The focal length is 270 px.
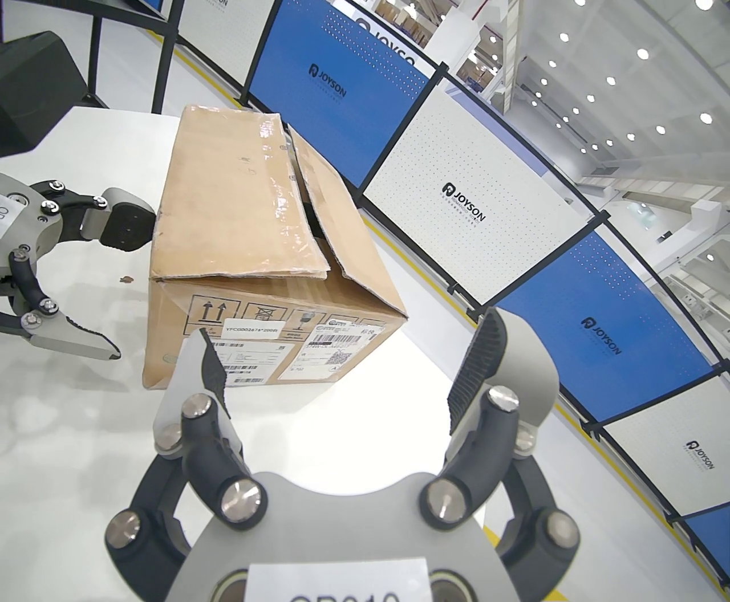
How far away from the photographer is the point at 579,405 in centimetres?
233.9

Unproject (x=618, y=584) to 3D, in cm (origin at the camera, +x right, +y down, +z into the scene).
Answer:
(158.0, 166.3, 141.2)

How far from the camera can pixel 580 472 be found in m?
1.879

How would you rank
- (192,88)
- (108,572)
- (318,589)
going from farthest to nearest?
(192,88) > (108,572) > (318,589)

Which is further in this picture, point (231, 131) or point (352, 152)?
point (352, 152)

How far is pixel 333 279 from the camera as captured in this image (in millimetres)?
282

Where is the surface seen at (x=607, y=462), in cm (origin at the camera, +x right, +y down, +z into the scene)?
(216.1, 134.8, 220.1)

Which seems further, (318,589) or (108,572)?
(108,572)

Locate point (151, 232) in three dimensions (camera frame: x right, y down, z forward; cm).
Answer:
(-18.0, -6.2, 23.9)

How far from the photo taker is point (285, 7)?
6.581ft

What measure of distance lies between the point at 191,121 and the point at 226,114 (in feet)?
0.170

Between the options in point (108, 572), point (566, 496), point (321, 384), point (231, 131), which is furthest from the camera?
point (566, 496)

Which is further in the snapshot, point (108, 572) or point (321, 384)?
point (321, 384)

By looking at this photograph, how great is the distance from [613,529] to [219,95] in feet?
14.826

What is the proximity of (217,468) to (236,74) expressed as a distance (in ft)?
10.990

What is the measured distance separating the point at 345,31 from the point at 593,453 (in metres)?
3.902

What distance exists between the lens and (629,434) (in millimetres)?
2225

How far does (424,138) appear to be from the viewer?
2.115 meters

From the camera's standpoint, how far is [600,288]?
6.452 feet

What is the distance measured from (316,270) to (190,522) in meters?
0.241

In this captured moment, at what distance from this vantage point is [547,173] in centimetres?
187.5

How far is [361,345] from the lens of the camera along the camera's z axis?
334 millimetres

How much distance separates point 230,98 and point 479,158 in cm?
222.4
